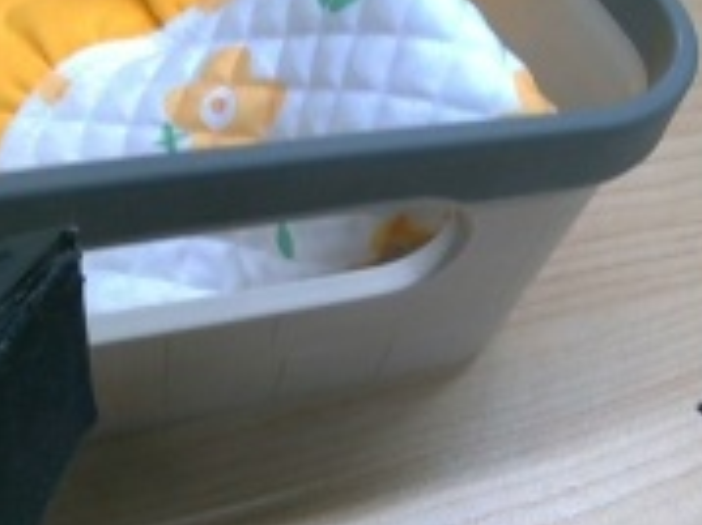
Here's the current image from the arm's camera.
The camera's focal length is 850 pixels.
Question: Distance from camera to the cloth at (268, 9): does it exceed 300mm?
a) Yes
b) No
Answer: b)

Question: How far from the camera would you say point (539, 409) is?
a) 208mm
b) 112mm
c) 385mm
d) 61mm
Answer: a)

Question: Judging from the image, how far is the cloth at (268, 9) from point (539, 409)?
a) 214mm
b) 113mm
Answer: b)

